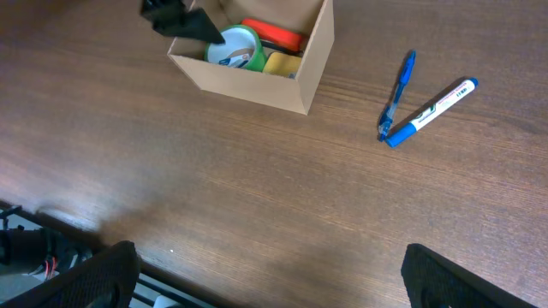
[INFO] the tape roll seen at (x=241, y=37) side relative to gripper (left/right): left
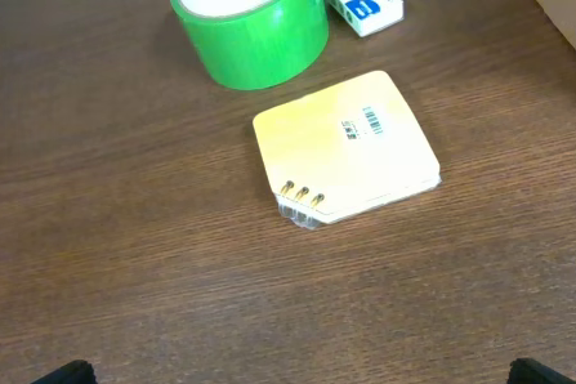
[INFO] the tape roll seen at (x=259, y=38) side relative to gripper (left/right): left
